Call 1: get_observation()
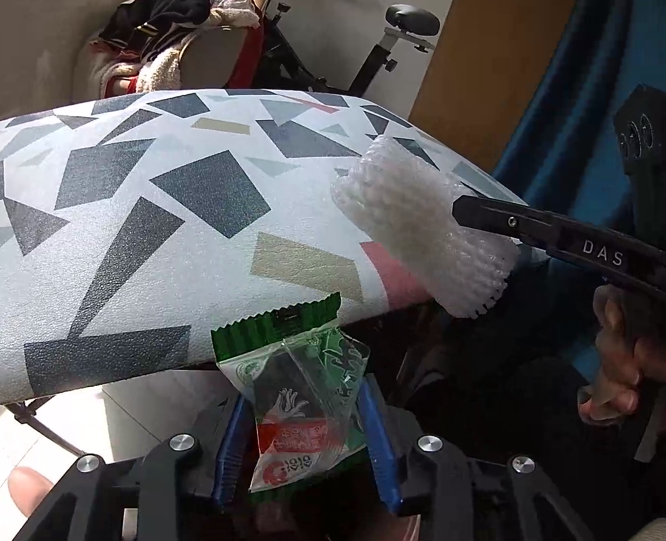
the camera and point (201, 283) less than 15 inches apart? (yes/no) Yes
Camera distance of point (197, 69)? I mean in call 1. 30.6 inches
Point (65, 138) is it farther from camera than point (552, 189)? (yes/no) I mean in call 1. No
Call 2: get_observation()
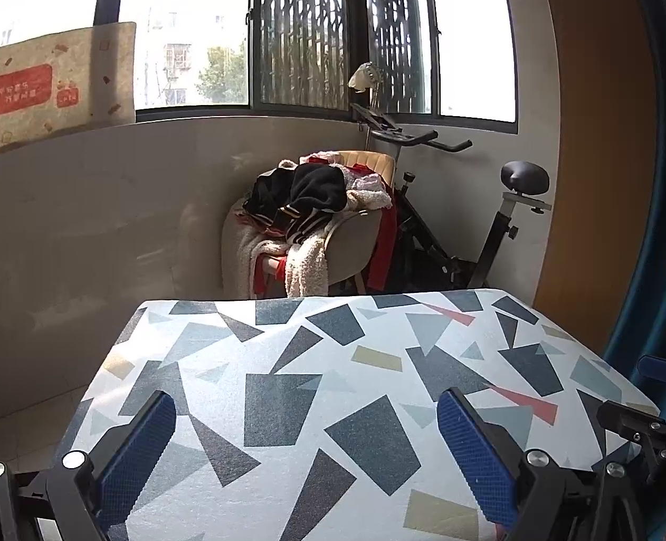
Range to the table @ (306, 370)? 19.5 inches
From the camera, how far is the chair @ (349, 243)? 43.3 inches
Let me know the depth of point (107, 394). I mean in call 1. 21.3 inches
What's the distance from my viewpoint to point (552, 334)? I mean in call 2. 23.5 inches
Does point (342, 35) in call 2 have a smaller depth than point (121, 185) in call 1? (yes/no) No
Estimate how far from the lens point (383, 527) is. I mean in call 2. 9.8 inches
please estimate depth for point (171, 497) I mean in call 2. 10.1 inches
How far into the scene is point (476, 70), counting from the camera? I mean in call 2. 53.6 inches
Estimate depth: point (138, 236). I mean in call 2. 42.5 inches
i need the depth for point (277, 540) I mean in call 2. 9.1 inches
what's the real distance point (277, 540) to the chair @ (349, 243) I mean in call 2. 37.1 inches
